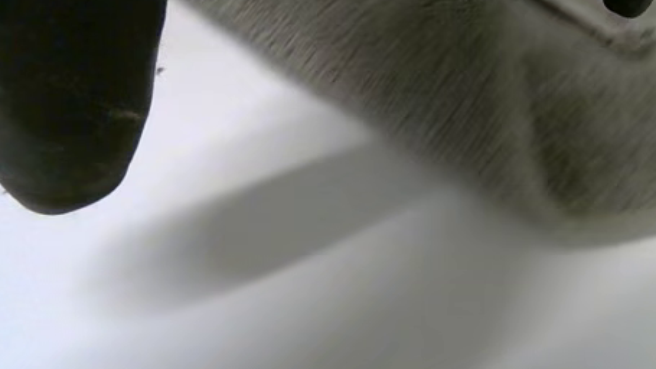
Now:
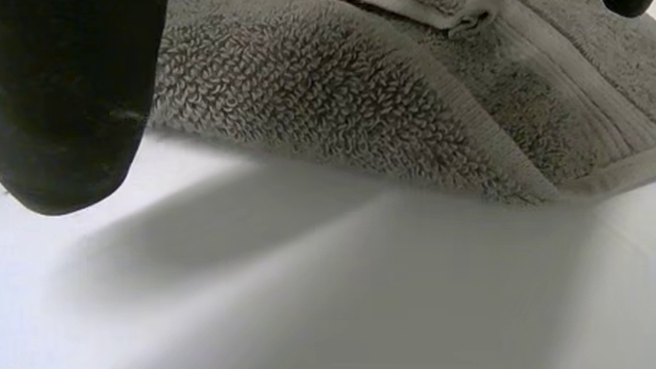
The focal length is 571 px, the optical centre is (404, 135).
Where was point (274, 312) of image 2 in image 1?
[454, 249]
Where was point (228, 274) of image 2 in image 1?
[423, 214]
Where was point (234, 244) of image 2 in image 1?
[428, 192]
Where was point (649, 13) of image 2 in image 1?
out of view
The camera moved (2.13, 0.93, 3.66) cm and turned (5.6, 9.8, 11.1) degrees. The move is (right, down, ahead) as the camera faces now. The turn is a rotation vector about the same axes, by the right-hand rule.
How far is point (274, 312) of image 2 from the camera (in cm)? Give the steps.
Match in image 1: (454, 249)
Lens distortion: small
Without the rotation = (454, 249) rotated by (-5.6, -9.8, -11.1) degrees = (384, 305)
Disparity in x = 384 − 274 = 110 px
Pixels from centre = 384 − 404 = -20 px
Depth = (focal length × move right − pixels from centre × move ahead) ÷ disparity = (571 × 2.13 − (-20) × 3.66) ÷ 110 = (1216.23 − (-73.2)) ÷ 110 = 1289.43 ÷ 110 = 11.7 cm
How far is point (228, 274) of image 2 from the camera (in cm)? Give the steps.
Match in image 1: (423, 214)
Lens distortion: small
Without the rotation = (423, 214) rotated by (-5.6, -9.8, -11.1) degrees = (346, 277)
Disparity in x = 346 − 228 = 118 px
Pixels from centre = 346 − 404 = -58 px
Depth = (focal length × move right − pixels from centre × move ahead) ÷ disparity = (571 × 2.13 − (-58) × 3.66) ÷ 118 = (1216.23 − (-212.28)) ÷ 118 = 1428.51 ÷ 118 = 12.1 cm
